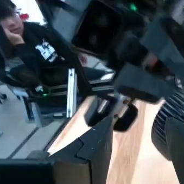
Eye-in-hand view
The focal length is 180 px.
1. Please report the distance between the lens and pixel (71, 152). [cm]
6 cm.
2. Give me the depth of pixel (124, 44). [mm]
162 mm.
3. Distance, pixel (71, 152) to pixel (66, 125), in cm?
46 cm.
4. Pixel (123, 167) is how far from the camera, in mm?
315 mm.
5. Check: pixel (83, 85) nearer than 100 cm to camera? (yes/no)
Yes.
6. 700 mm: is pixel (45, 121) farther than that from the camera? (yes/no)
Yes.
